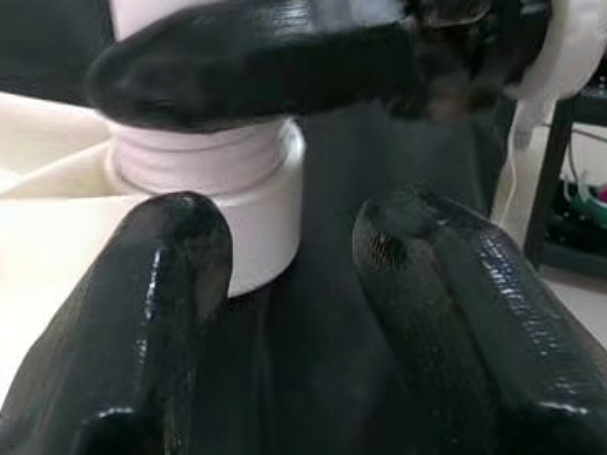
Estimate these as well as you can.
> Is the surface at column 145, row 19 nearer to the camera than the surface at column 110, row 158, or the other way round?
The surface at column 145, row 19
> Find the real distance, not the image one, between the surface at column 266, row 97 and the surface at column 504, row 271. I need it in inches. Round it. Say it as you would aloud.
Three inches
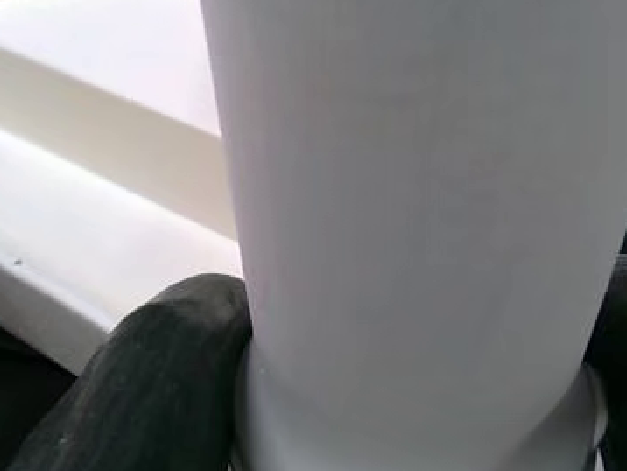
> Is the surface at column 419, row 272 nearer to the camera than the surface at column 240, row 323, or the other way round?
The surface at column 419, row 272
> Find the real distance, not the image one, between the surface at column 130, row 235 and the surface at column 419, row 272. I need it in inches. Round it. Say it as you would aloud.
Four inches
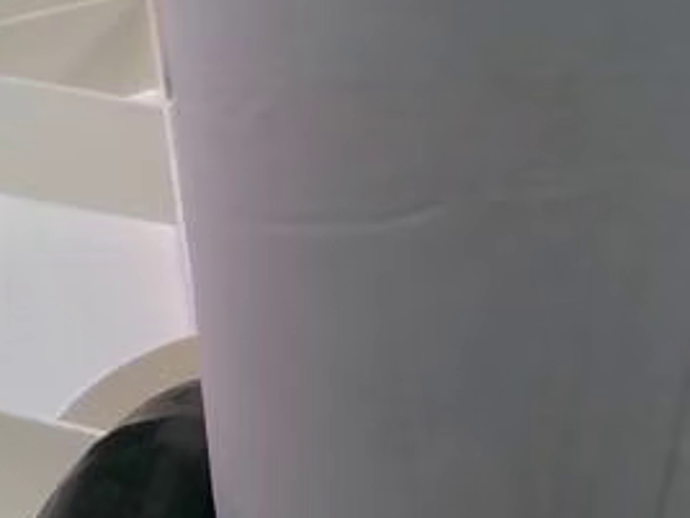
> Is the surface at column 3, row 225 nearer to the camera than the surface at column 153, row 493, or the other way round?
The surface at column 153, row 493
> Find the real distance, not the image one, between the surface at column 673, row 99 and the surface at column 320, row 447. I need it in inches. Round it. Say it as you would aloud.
One inch
